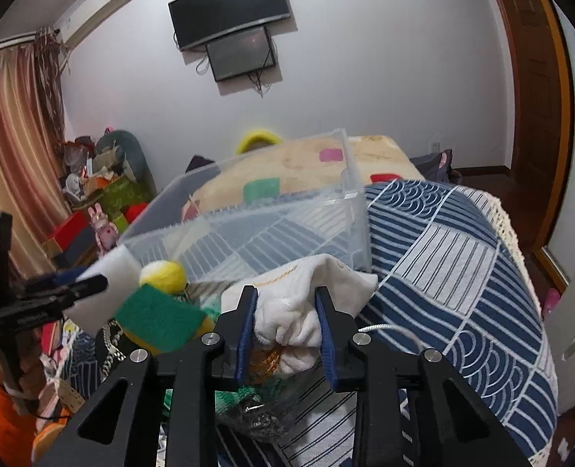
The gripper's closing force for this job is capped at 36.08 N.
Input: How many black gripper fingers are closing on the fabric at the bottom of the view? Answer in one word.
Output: Two
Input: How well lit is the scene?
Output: The room is lit well enough to make out the objects clearly.
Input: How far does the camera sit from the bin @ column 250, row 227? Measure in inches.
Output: 7.0 in
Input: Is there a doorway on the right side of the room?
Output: Yes, there is.
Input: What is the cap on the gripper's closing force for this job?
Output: The closing force is capped at 36.08 N.
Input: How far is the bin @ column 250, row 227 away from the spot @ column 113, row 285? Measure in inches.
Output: 6.3 in
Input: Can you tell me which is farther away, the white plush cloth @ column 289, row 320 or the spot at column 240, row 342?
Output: the white plush cloth @ column 289, row 320
